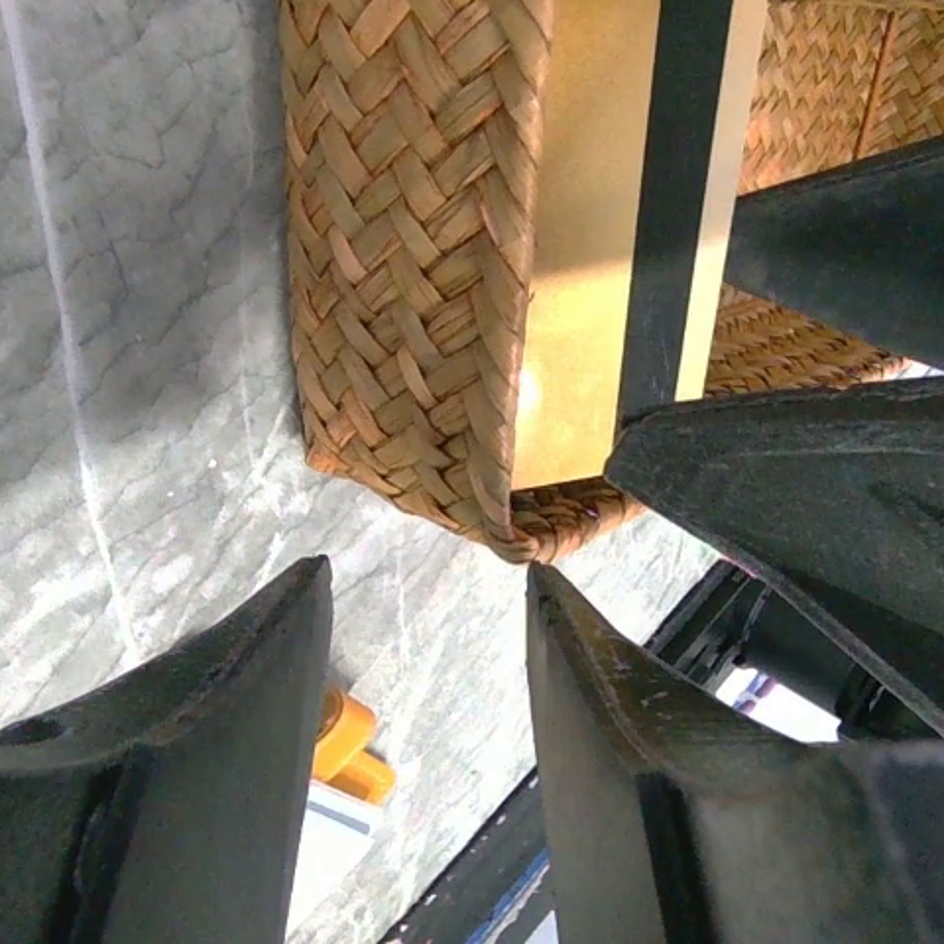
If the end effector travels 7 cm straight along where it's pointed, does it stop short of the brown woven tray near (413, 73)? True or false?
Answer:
False.
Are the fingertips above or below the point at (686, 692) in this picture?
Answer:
Above.
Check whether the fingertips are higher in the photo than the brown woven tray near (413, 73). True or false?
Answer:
False.
